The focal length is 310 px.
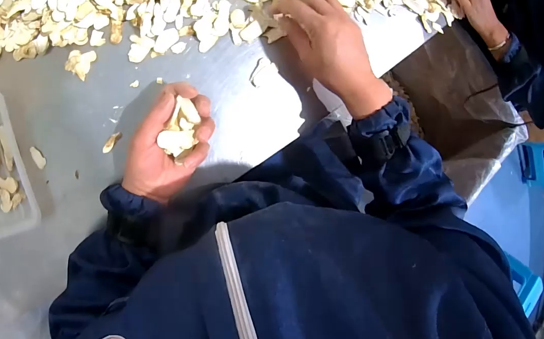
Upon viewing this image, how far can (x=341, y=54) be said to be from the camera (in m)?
0.316

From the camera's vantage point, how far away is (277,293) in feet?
0.668

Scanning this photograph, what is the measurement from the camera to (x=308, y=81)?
41.1cm

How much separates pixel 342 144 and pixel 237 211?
0.490 ft

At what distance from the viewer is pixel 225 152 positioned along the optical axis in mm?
399

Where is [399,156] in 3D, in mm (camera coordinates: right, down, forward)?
(149, -15, 343)

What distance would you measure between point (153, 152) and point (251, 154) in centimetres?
13.1

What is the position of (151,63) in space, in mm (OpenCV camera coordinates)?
(-144, -134, 355)

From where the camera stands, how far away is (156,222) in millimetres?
345

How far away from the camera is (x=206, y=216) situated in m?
0.362

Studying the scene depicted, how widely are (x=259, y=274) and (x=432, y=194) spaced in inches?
9.14

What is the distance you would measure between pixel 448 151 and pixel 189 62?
893mm

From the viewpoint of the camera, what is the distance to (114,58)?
0.340m

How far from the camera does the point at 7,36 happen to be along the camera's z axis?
0.287 meters

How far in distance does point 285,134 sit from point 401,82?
74.2 cm

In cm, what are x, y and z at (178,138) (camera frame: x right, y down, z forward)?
(-10.0, -3.3, 32.4)

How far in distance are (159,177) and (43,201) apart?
0.186 meters

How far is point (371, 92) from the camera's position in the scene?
330 mm
